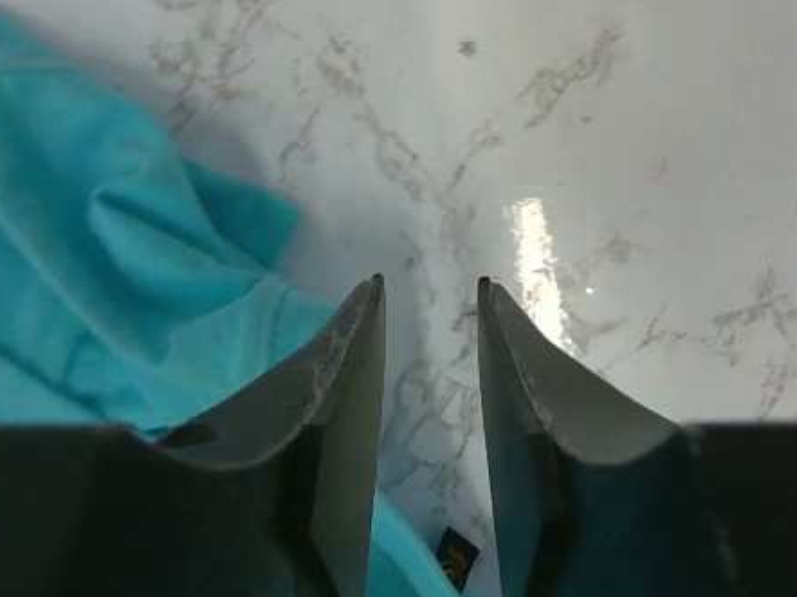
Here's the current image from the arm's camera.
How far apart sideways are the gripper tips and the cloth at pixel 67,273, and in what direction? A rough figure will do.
4 in left
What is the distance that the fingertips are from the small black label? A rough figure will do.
~5 in
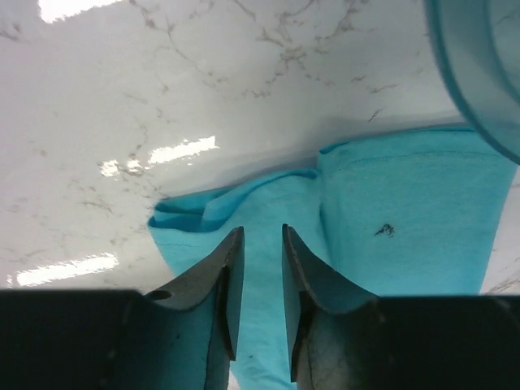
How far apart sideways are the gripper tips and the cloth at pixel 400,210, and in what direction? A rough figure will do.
3 in right
